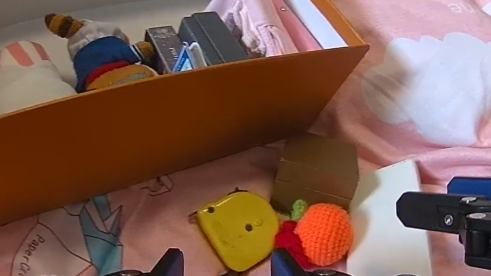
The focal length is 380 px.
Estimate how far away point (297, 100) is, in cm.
28.5
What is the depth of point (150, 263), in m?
0.25
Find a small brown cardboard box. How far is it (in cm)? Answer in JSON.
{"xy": [319, 169], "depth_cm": 26.0}
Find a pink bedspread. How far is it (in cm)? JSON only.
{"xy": [464, 85], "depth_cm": 27.8}
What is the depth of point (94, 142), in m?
0.21
